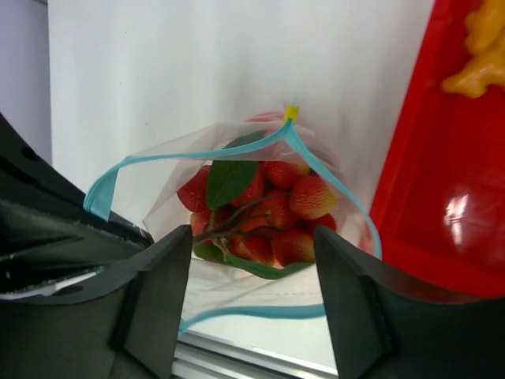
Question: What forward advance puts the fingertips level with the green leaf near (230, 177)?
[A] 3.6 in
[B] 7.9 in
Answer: A

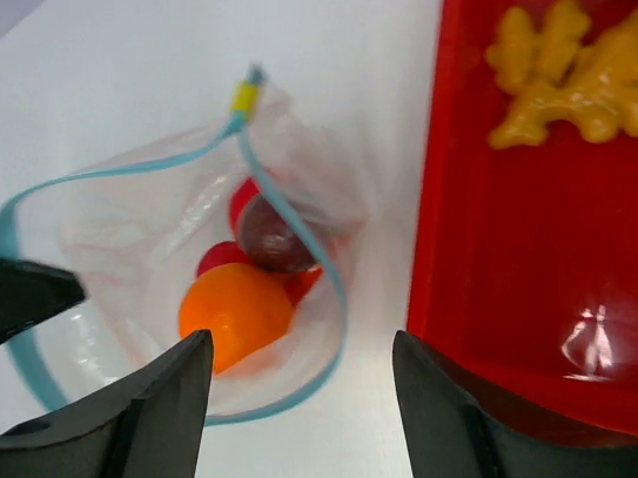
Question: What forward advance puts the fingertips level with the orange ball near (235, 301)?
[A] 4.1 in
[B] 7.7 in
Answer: A

